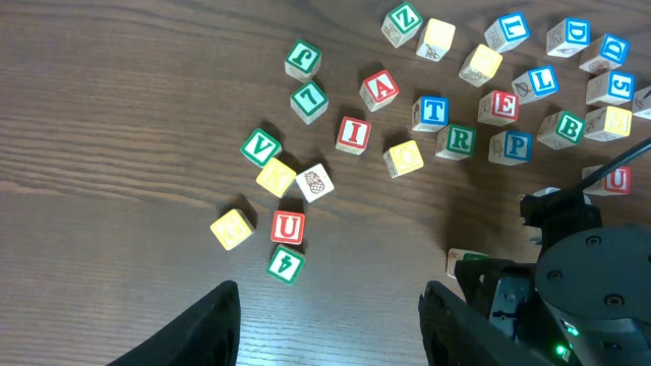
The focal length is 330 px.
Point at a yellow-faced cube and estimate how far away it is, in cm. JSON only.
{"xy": [231, 228], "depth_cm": 32.4}
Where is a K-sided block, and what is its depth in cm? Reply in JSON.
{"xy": [534, 85], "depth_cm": 36.4}
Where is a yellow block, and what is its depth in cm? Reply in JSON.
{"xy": [277, 176], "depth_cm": 33.2}
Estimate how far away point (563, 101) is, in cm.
39.8
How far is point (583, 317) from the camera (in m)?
0.14
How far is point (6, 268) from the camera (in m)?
0.33
